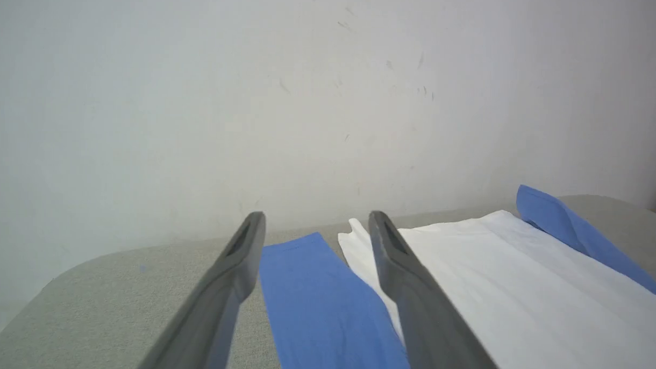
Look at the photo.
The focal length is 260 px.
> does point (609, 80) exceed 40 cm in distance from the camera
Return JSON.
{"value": true}
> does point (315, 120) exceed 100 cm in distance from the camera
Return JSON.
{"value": false}
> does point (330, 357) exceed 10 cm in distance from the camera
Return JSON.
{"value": true}
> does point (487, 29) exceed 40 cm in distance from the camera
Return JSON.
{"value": true}
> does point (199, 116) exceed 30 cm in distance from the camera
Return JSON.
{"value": true}
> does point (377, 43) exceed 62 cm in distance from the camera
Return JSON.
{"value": false}
